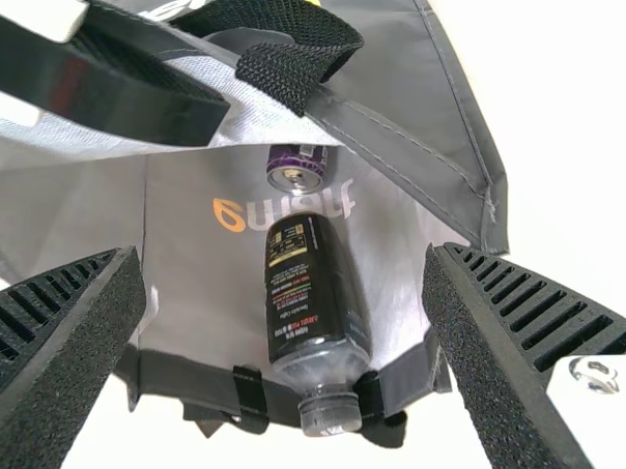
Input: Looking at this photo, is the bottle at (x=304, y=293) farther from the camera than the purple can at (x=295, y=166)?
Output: No
